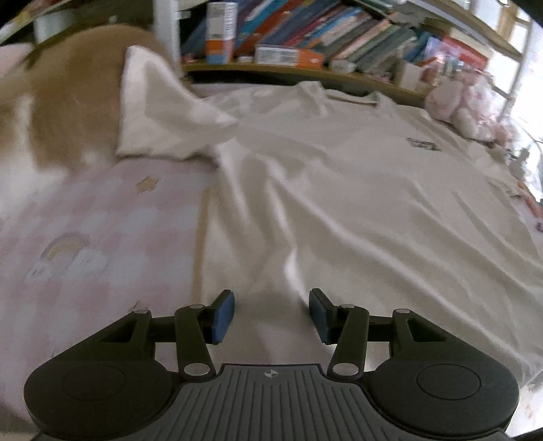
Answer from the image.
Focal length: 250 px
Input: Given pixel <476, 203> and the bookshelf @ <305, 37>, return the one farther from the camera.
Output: the bookshelf @ <305, 37>
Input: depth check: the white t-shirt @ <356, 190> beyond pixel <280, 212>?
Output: yes
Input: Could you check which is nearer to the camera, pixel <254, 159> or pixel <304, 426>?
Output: pixel <304, 426>
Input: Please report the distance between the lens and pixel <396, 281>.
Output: around 7.3 inches
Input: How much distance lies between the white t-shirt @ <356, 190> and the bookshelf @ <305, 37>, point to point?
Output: around 17.7 inches
